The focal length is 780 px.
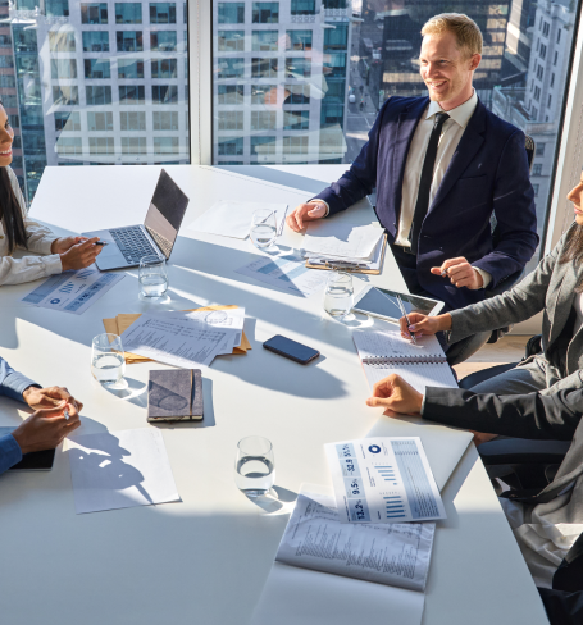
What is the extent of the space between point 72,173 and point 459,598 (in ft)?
8.69

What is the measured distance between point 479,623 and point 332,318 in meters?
1.11

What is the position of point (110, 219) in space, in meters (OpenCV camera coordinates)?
(-0.68, -0.35, 2.94)

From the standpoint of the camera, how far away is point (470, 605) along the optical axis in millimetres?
1342

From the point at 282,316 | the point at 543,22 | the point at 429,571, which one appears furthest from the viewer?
the point at 543,22

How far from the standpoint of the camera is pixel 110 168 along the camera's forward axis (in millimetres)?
3452

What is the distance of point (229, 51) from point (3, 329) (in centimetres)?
203

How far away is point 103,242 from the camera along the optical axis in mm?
2667

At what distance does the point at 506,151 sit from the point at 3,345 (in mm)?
1821

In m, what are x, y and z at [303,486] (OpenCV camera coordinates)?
(0.02, 0.35, 1.60)

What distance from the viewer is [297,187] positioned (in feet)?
11.0

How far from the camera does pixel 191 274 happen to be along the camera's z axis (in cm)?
253

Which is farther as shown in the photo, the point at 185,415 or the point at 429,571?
the point at 185,415

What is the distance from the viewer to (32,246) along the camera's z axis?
268 cm

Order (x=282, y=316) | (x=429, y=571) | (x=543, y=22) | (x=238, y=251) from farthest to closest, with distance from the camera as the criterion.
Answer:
(x=543, y=22)
(x=238, y=251)
(x=282, y=316)
(x=429, y=571)

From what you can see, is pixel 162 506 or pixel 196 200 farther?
pixel 196 200

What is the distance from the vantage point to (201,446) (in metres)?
1.71

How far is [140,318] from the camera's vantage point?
2.22 m

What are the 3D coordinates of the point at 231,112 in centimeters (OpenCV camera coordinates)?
(-29, -97, 378)

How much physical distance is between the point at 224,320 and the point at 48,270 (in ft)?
2.09

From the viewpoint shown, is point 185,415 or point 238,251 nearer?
point 185,415

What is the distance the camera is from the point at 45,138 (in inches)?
147

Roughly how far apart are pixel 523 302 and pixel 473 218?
538 millimetres
